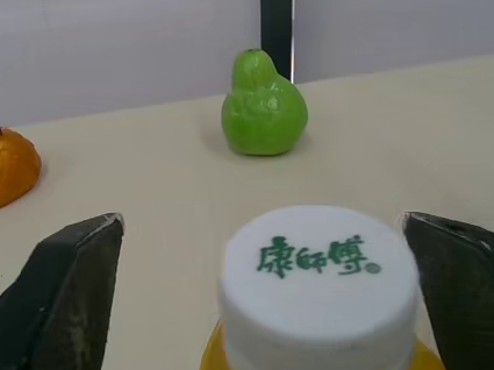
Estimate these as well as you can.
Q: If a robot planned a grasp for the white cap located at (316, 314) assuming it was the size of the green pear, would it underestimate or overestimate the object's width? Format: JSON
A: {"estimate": "overestimate"}
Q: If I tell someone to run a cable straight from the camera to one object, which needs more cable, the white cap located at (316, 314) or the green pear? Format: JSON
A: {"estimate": "the green pear"}
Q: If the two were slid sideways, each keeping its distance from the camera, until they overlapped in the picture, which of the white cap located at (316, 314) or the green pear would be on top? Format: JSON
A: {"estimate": "the white cap"}
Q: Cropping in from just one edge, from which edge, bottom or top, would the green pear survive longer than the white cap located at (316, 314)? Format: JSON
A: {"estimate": "bottom"}
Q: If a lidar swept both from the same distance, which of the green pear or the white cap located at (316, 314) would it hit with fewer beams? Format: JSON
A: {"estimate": "the white cap"}
